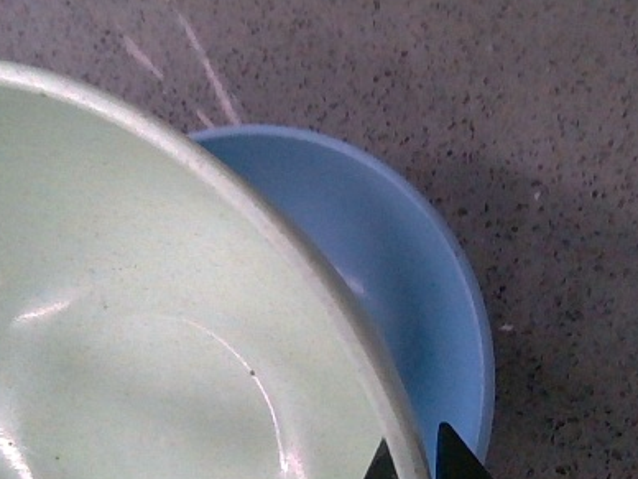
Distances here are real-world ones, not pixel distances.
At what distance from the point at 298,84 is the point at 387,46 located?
35 mm

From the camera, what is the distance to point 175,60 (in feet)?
0.890

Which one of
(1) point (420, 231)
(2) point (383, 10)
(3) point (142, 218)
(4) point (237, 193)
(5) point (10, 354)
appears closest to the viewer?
(4) point (237, 193)

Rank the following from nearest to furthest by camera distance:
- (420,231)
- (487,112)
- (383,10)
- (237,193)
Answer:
(237,193), (420,231), (487,112), (383,10)

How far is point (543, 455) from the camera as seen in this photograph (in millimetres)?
184

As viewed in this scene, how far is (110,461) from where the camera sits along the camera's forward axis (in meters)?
0.138

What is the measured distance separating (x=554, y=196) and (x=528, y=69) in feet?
0.158

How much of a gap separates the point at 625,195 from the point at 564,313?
4.3 cm

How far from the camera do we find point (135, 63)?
0.906 feet

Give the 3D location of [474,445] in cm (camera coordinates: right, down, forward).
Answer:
(3.5, 4.6, 14.1)

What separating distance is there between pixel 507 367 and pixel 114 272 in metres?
0.122

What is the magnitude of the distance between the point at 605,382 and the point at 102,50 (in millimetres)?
233

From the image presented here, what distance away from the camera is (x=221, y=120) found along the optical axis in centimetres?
25.4

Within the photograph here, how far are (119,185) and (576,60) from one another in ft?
0.566

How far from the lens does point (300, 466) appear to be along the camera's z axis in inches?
4.96

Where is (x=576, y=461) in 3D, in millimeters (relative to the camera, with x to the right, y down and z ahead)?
(75, 64, 181)

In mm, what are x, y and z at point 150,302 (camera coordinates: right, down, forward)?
(-34, 13, 132)

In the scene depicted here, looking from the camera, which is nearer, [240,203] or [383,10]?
[240,203]

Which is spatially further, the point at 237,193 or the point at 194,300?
the point at 194,300

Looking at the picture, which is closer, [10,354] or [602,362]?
[10,354]

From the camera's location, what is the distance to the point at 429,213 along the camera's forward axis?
15.8 cm

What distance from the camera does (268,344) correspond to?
0.124m

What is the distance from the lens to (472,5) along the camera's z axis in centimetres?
24.3
